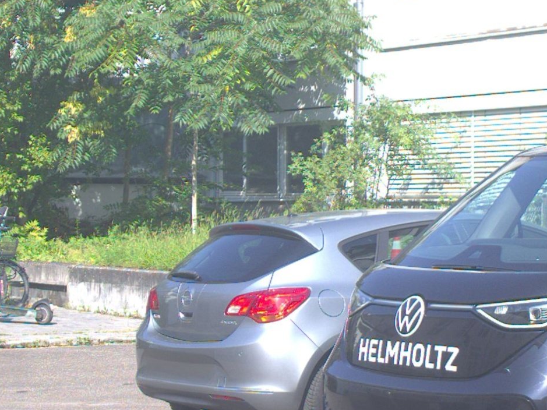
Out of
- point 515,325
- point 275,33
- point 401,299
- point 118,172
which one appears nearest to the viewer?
point 515,325

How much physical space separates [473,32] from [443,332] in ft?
60.7

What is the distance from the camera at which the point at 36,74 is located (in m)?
27.3

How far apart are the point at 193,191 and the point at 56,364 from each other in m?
10.0

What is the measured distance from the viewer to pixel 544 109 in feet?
86.5

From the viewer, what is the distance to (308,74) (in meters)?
31.0

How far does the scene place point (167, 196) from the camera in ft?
110

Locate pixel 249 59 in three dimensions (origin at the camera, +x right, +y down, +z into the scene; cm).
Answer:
(-31, -184, 2549)

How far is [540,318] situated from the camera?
9.58 m

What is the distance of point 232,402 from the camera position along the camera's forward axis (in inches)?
471

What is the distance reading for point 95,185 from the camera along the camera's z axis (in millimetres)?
32932

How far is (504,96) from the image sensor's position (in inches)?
1066

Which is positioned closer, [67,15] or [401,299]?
[401,299]

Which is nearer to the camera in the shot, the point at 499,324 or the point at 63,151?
the point at 499,324

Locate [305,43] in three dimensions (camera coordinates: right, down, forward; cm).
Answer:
(41, -207, 2584)

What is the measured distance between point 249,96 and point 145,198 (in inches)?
246

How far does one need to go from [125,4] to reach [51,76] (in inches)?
110

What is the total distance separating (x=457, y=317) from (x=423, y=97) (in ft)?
63.0

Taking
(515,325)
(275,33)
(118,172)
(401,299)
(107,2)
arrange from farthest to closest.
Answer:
(118,172) → (107,2) → (275,33) → (401,299) → (515,325)

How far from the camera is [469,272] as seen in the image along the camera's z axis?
10.0 meters

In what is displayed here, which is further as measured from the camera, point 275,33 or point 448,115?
point 448,115

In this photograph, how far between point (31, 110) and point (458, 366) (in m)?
18.6

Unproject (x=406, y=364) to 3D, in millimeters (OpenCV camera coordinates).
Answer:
(655, 783, 9846)
